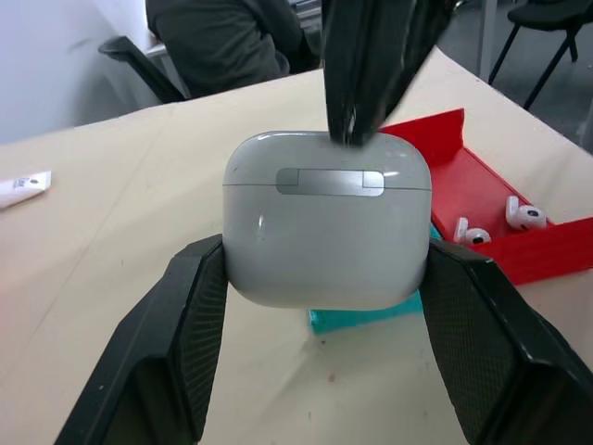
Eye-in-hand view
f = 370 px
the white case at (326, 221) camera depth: 3 inches
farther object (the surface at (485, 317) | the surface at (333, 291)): the surface at (333, 291)
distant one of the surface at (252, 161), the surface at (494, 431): the surface at (252, 161)
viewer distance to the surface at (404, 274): 3 inches
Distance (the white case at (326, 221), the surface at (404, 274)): 1 inch
